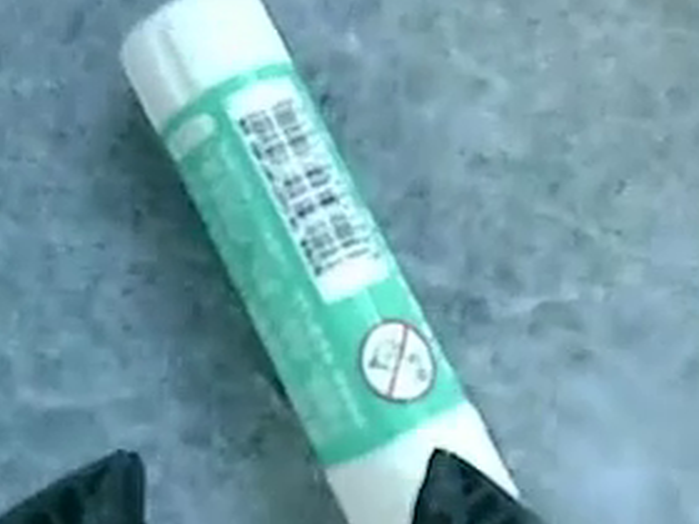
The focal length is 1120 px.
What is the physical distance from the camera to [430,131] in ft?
0.540

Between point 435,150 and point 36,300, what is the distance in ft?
0.199

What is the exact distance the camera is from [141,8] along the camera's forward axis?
0.162 meters

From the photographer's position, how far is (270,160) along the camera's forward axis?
0.144m

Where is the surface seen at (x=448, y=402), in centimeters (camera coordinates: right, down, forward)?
(1.2, 1.8, 14.4)

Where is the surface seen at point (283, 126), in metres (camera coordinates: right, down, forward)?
(-0.009, -0.018, 0.145)

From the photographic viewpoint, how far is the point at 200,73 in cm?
14.6

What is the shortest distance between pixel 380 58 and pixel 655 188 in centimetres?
4.4

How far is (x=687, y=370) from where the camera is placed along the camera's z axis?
0.164 m

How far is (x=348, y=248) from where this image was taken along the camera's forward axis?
0.143m

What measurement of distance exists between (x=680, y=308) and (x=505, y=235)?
0.026 meters

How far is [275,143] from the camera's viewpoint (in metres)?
0.144

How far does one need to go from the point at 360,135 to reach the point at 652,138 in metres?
0.042

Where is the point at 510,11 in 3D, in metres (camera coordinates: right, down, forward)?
(0.023, -0.037, 0.170)

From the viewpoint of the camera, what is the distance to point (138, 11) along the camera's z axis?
0.531ft

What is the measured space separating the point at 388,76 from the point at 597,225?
0.121 feet

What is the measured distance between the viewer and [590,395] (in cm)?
16.1
